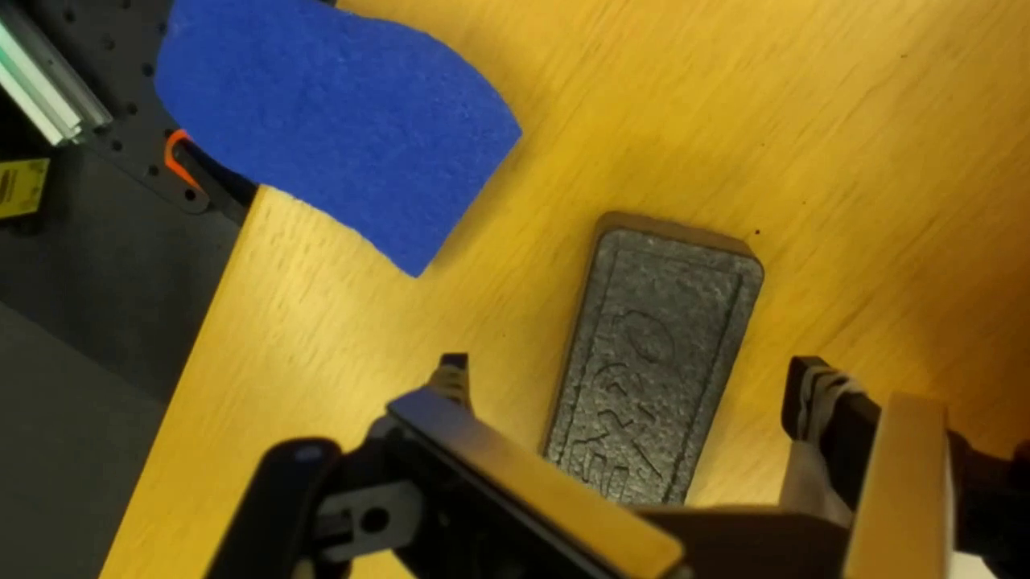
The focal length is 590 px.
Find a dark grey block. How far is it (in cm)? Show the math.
Position in the image: (644, 361)
Edge pixels: (571, 338), (722, 391)
Apparent span = sqrt((722 - 571)^2 + (391 - 338)^2) = 160 px
True span ≈ 5.0 cm
Depth = focal length * true span / apparent span = 590 * 5.0 / 160 = 18.4 cm
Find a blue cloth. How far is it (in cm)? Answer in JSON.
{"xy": [339, 112], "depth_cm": 17.9}
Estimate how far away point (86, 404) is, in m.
0.451
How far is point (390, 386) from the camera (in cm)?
23.6
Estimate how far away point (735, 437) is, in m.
0.224
